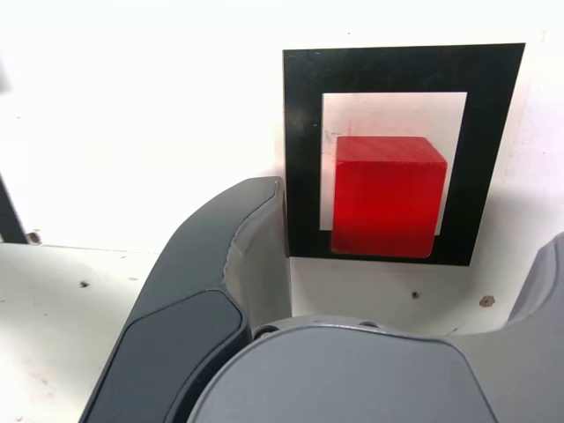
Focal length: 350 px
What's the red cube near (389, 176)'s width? That'd be about 0.041 m.
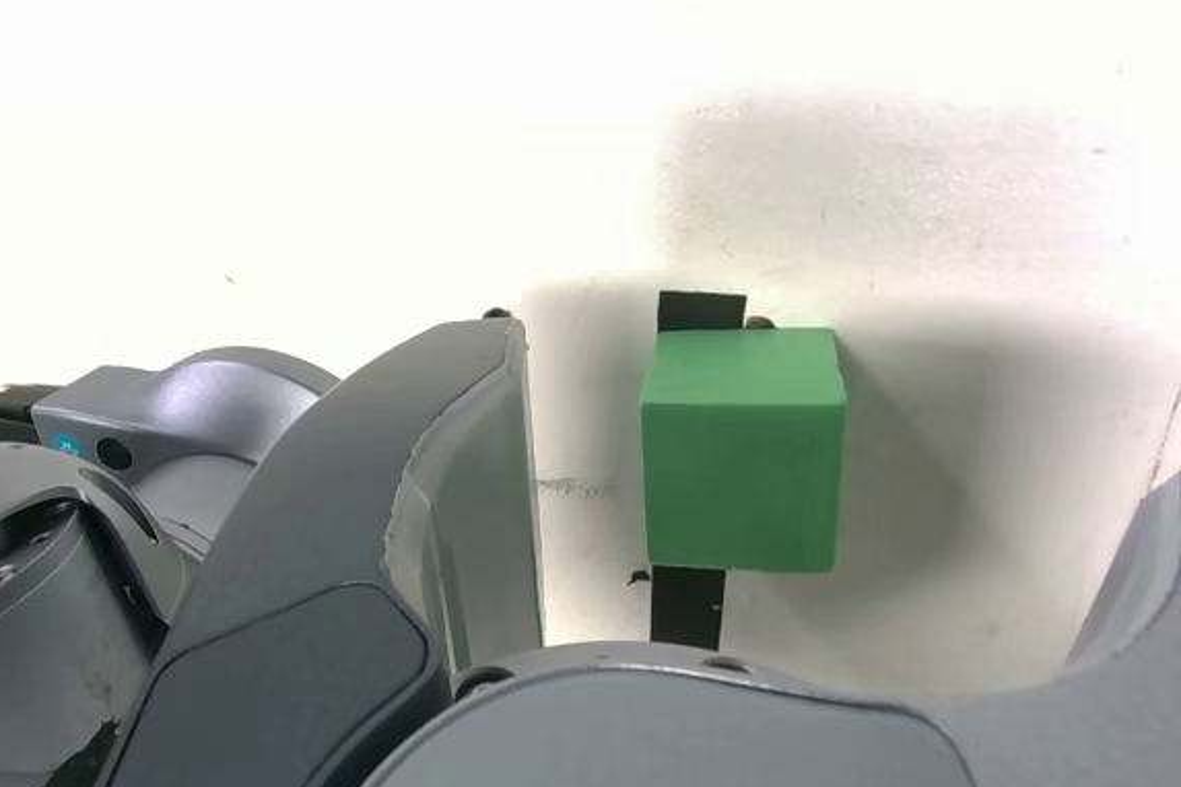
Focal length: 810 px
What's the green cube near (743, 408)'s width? That'd be about 0.038 m.
